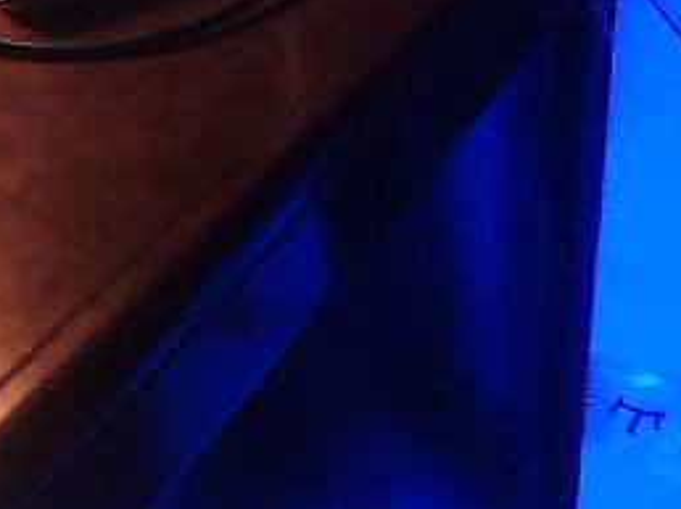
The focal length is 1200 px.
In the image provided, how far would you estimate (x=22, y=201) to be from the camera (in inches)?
13.76

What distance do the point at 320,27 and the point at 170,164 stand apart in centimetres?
9.6

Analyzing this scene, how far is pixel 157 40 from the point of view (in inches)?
16.79

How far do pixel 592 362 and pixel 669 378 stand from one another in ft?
0.094

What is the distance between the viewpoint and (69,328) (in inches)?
11.77

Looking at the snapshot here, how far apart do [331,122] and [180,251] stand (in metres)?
0.077

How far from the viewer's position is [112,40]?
1.390 feet

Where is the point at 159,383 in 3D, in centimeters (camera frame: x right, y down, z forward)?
(-4.7, 3.4, 31.0)

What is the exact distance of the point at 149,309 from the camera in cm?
30.8

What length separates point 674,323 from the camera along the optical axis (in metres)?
0.416

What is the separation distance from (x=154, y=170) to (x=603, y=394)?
0.638 ft

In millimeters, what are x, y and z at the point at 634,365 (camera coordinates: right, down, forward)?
(106, 40, 434)

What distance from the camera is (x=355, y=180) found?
38.5cm

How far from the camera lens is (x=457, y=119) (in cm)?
44.4

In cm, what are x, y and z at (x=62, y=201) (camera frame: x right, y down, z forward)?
(-8.1, -1.5, 34.7)

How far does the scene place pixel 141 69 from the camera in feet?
1.357

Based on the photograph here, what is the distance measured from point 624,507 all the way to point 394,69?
201 millimetres

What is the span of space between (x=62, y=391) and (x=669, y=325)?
22.5cm
